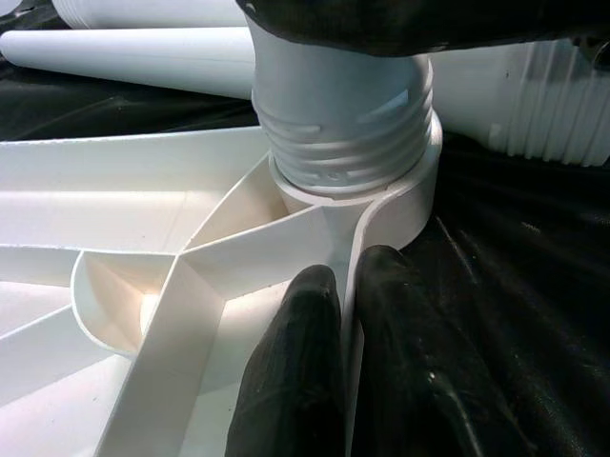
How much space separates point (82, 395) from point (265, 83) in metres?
0.120

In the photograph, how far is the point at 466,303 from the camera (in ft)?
0.349

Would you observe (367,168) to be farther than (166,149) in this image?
No

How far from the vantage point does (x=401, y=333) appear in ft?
0.207

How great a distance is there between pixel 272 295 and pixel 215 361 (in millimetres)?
28

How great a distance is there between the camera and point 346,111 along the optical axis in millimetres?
81

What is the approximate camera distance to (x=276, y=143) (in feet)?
0.325

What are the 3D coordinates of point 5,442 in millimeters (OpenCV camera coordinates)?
(-102, 72, 130)

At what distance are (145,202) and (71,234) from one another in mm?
41

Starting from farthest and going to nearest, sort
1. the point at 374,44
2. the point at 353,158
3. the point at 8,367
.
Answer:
the point at 8,367 > the point at 353,158 > the point at 374,44

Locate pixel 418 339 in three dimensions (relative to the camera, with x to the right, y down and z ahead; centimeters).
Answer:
(1.8, 1.8, 6.1)

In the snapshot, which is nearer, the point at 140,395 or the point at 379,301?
the point at 379,301

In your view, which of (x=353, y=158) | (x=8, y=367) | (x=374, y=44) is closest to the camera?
(x=374, y=44)

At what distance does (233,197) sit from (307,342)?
3.23 inches

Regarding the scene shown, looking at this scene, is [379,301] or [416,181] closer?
[379,301]

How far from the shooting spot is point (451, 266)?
0.375 feet

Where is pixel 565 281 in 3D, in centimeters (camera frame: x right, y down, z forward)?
(6.7, 1.4, 10.0)

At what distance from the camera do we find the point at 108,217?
0.622 ft

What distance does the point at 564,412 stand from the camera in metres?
0.082

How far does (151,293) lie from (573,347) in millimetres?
131

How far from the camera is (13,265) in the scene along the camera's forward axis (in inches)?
6.33

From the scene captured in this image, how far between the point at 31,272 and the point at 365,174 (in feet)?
0.496

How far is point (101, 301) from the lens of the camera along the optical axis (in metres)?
0.125
